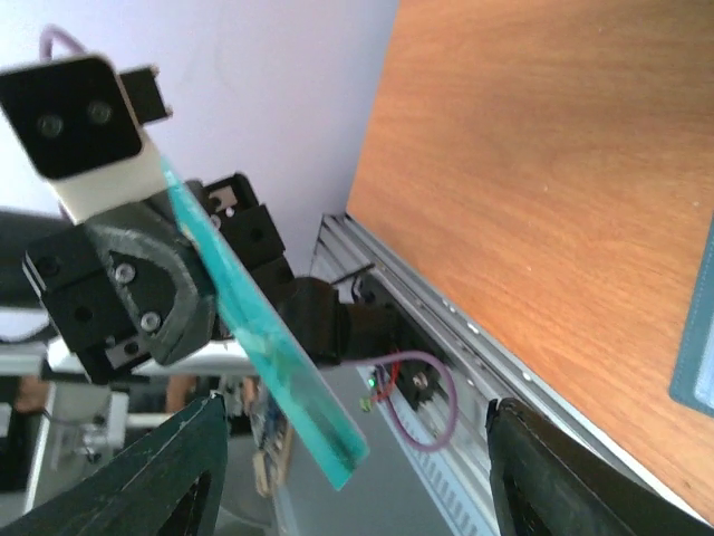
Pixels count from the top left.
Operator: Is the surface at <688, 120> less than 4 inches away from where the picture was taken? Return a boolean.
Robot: false
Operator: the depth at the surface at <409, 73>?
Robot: approx. 21 inches
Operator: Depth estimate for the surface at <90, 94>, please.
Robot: approx. 7 inches
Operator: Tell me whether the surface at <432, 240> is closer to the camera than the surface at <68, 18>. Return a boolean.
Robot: true
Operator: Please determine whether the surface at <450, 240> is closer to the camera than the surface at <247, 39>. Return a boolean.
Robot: true
